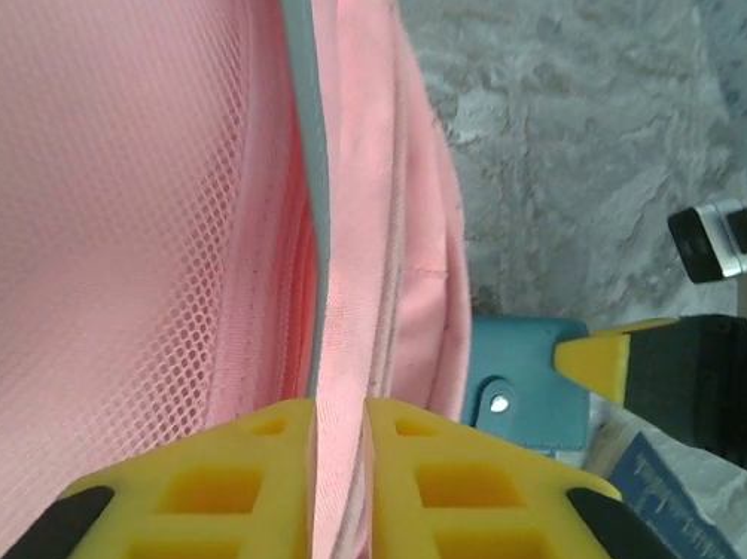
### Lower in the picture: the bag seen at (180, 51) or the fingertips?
the fingertips

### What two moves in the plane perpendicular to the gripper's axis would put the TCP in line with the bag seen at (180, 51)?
left 34 mm, up 49 mm

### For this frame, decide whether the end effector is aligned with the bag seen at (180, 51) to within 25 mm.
nope

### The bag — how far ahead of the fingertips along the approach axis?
56 mm

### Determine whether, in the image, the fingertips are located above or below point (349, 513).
above

